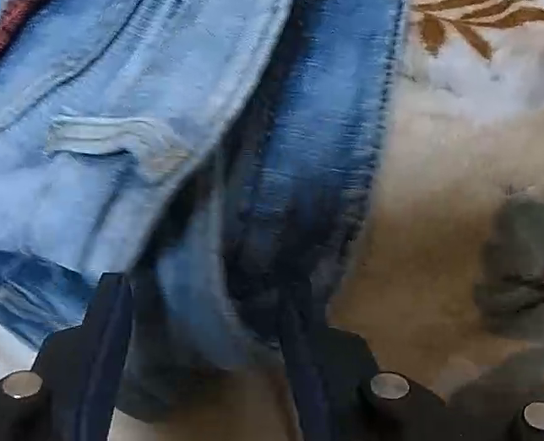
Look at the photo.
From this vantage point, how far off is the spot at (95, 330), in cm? 9.6 cm
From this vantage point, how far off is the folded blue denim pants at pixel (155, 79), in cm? 14.4 cm
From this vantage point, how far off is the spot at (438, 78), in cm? 19.4 cm
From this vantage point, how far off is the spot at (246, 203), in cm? 16.3 cm
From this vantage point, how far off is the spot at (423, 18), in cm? 21.0 cm
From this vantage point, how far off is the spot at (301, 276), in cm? 16.1 cm
